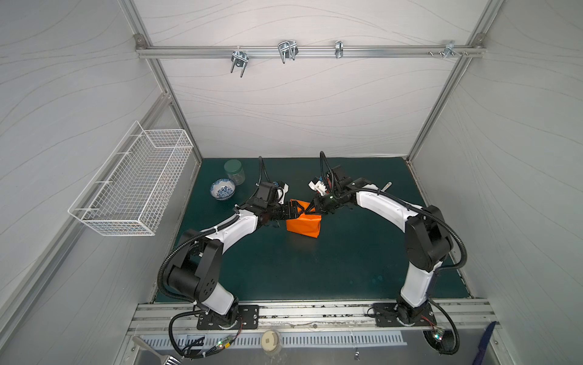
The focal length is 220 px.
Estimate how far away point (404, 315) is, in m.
0.67
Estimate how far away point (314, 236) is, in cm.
94.6
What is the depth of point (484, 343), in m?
0.71
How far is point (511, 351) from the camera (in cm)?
70.1
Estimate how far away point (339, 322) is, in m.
0.74
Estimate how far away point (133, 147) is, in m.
0.73
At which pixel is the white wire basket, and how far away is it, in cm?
(124, 196), 68.2 cm
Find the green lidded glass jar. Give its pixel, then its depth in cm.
(233, 168), 105.6 cm
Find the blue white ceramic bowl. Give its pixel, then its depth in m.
(222, 189), 1.094 m
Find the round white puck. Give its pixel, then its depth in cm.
(270, 338), 62.0 cm
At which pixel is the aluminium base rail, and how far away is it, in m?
(145, 316), 0.764 m
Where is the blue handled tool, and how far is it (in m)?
(482, 346), 0.703 m
